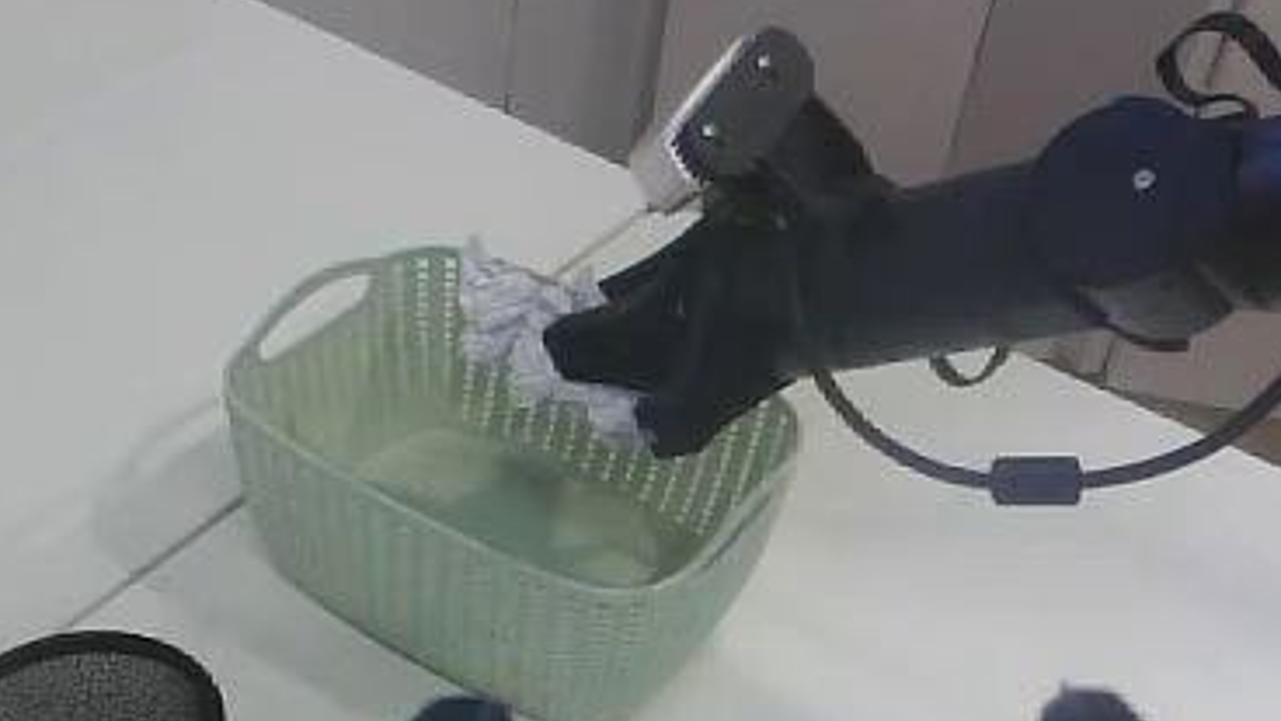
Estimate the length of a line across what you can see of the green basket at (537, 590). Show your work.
Actual size ~ 21.4 cm
Opposite edges: (232, 366), (732, 595)
Size in the image = sqrt((732 - 232)**2 + (595 - 366)**2) = 550 px
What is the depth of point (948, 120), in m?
2.20
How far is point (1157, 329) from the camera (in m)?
0.55
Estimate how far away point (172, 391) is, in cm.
78.3
